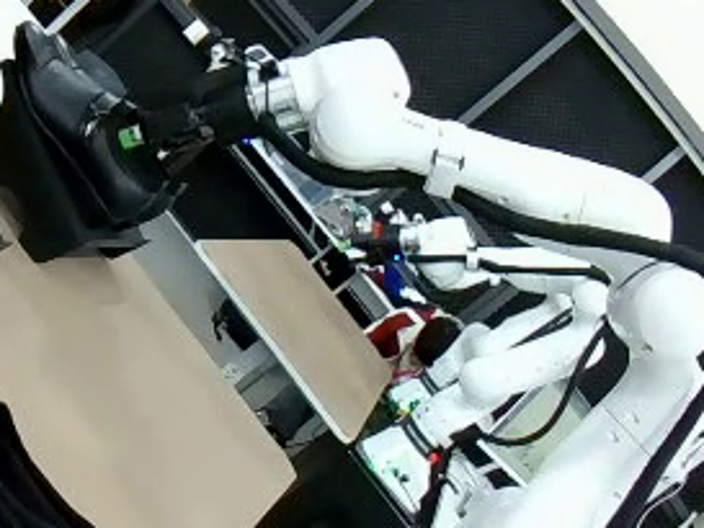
Q: Is it more than 500 centimetres from the camera to point (452, 495)? (Y/N)
A: N.
Q: Point (241, 439) vs point (560, 199), which is nearer the lens?
A: It looks like point (560, 199) is nearer.
Q: Of the two, point (651, 433) and point (682, 29), which one is farther back?
A: It's point (682, 29).
Q: How far from the camera would you say point (42, 212) is?
A: Roughly 101.1 centimetres.
